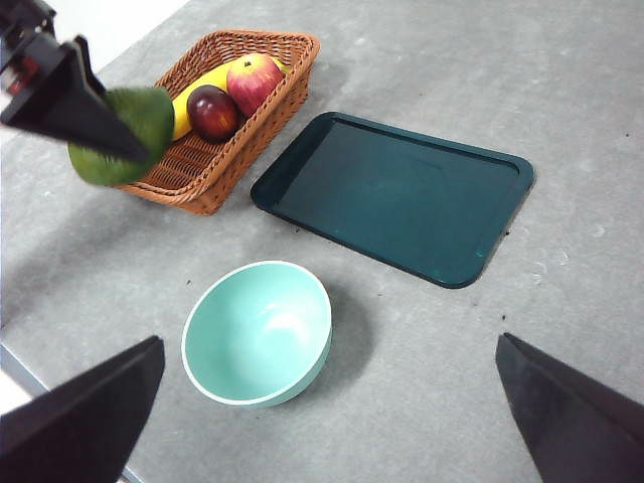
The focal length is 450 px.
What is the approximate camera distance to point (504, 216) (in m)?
0.415

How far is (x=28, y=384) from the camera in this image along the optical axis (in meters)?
0.438

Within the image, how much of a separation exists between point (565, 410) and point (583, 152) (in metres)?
0.426

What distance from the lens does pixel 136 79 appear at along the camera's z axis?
0.746 meters

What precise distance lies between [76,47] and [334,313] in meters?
0.275

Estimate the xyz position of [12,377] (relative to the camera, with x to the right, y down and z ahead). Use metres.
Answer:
(-0.314, 0.136, 0.448)

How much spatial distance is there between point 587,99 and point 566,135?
6.1cm

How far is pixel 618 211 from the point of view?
39.9 centimetres

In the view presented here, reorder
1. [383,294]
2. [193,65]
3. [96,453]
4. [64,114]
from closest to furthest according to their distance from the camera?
[96,453]
[64,114]
[383,294]
[193,65]

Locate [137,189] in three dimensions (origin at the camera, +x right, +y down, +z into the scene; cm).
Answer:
(-20.3, -5.3, 47.9)

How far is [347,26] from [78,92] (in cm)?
51.0

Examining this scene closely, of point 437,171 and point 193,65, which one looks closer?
point 437,171

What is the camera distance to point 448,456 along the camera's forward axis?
0.316m

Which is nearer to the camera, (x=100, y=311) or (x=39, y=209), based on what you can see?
(x=100, y=311)

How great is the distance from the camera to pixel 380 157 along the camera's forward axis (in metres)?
0.503

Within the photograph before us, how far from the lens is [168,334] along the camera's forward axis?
0.433m

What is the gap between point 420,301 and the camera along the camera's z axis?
39.2 cm

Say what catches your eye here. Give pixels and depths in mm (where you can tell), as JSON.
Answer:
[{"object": "banana", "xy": [182, 112]}, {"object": "bowl", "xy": [259, 332], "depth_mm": 402}, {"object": "avocado", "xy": [151, 112], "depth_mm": 338}, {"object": "basket", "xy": [217, 151]}]
